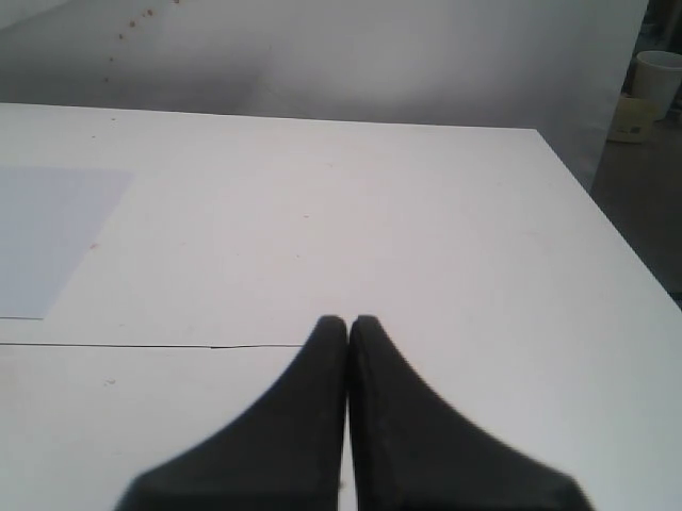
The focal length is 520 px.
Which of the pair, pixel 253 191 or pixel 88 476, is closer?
pixel 88 476

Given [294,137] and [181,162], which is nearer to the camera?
[181,162]

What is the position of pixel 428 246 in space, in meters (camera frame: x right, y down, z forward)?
(0.077, 0.010, 0.457)

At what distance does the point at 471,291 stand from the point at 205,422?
0.219 m

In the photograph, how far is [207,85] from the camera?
72.0cm

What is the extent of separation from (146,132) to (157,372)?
1.190ft

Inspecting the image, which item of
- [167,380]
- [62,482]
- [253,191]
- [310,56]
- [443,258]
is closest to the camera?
[62,482]

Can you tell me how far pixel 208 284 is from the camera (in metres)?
0.398

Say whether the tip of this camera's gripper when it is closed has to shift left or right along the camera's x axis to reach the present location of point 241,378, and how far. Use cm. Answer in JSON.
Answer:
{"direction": "left", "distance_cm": 6.3}

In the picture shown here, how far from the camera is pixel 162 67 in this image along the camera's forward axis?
2.323ft

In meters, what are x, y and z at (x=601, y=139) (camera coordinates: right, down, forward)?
(0.363, -0.132, 0.735)

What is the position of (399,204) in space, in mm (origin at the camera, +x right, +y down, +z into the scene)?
(58, -30, 512)

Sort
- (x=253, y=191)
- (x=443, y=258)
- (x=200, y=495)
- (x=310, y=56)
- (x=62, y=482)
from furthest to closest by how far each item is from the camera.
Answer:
(x=310, y=56)
(x=253, y=191)
(x=443, y=258)
(x=62, y=482)
(x=200, y=495)

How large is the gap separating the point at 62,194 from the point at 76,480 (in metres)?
0.300

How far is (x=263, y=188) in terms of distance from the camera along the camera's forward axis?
52.1 cm

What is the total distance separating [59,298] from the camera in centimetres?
37.7

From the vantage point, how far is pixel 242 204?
495mm

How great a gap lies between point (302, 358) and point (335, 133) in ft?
1.858

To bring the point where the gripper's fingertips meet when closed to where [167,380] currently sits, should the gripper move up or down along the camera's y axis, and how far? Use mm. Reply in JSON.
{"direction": "down", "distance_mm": 56}

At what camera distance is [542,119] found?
72.6 centimetres

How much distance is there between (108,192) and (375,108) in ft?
1.238

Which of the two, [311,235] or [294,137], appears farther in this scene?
[294,137]

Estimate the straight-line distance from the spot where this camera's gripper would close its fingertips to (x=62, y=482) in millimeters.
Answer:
225

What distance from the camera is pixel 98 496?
264 mm

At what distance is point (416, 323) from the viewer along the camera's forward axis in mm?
378

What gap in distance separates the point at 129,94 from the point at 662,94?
7.947ft

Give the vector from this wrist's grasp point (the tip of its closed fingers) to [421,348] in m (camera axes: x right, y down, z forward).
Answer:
(0.054, 0.044, 0.238)
